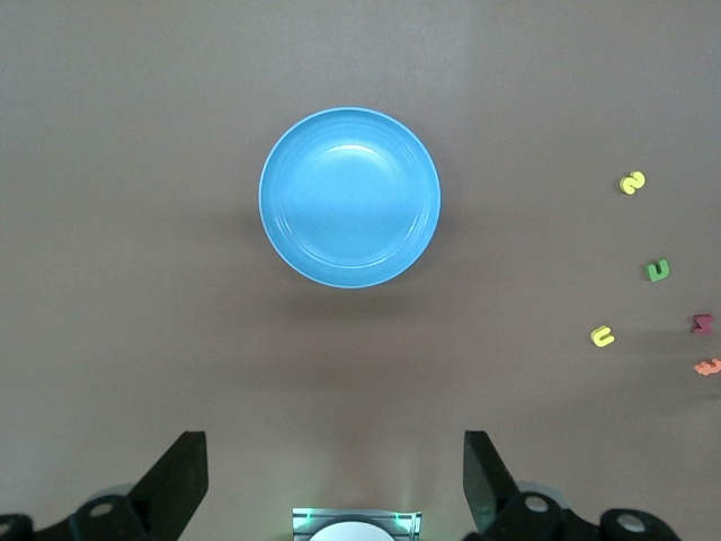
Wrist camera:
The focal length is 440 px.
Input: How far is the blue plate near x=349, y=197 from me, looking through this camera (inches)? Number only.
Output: 19
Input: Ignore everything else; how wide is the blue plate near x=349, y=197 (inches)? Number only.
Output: 8
